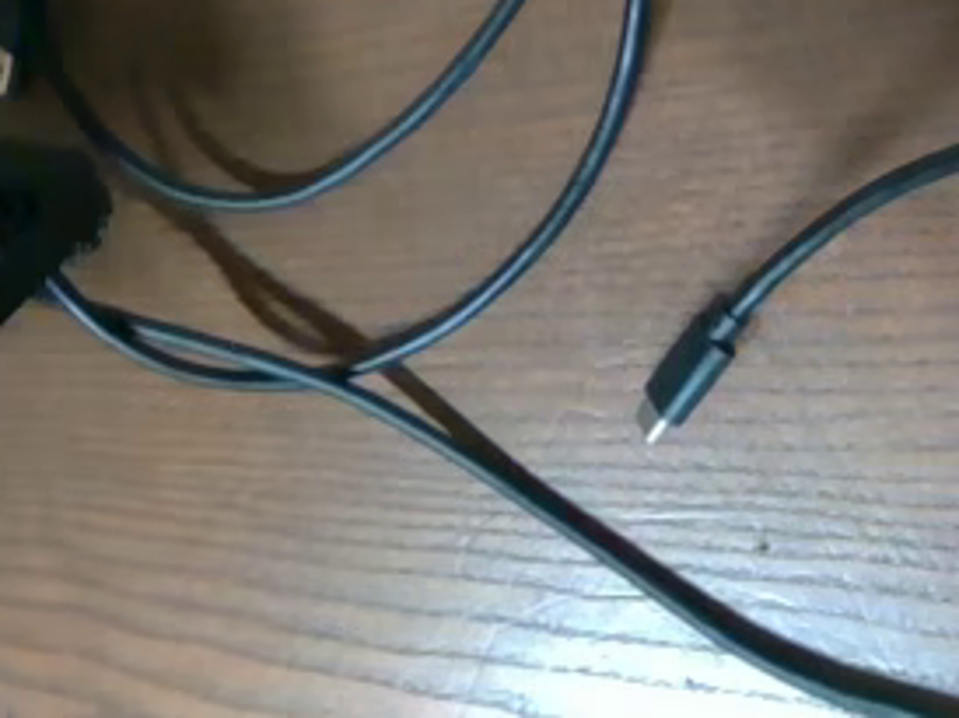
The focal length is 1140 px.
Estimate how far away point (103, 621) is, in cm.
28.7
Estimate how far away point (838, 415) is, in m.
0.22
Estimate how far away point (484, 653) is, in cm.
24.9
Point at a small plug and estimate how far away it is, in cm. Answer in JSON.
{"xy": [701, 351], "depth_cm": 22.3}
